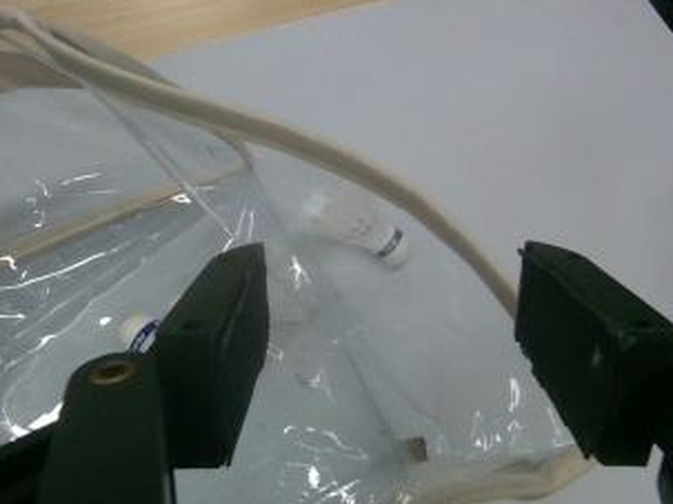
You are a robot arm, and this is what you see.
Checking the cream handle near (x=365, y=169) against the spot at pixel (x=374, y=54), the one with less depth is the cream handle near (x=365, y=169).
